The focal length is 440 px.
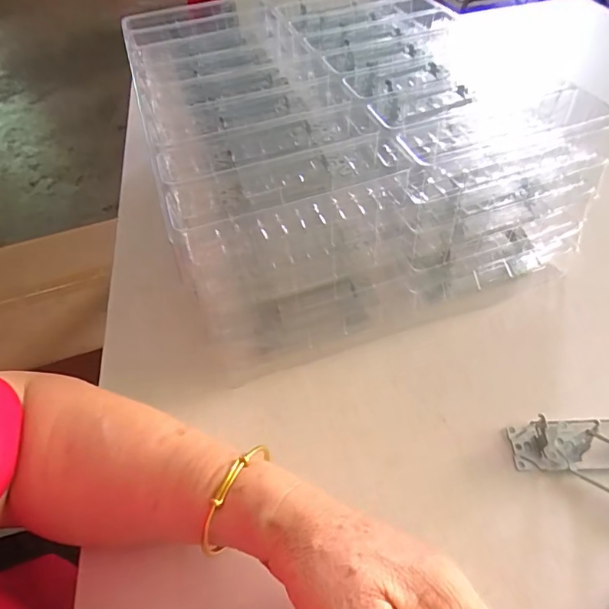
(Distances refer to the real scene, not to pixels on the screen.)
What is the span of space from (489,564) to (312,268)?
0.231 metres

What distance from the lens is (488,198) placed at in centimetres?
34.6

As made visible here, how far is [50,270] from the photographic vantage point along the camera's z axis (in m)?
0.965

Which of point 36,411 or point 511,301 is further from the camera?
point 511,301

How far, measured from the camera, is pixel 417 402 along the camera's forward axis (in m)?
0.345

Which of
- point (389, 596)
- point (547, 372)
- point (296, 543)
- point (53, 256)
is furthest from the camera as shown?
point (53, 256)

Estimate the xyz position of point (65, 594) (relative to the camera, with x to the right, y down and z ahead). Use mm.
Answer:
(-191, 233, 360)

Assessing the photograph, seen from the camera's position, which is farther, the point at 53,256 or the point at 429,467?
the point at 53,256

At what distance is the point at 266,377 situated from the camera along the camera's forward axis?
0.378m

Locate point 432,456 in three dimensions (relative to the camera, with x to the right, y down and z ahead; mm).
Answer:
(95, 112, 317)

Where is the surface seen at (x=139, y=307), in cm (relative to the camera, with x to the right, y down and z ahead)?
(-16.4, 0.4, 44.5)

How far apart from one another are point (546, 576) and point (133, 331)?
384 millimetres

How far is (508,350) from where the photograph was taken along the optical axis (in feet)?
1.220

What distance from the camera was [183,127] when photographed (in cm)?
41.8

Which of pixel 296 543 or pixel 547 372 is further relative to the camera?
pixel 547 372

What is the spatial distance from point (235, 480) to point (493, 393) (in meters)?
0.218

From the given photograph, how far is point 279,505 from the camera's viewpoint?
0.226 metres

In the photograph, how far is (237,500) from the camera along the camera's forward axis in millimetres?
236

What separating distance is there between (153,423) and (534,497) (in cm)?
26.0

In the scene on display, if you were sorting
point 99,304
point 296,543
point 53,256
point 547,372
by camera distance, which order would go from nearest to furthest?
point 296,543, point 547,372, point 99,304, point 53,256

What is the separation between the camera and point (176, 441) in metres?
0.271

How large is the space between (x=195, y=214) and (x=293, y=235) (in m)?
0.092

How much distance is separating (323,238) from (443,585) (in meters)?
0.213
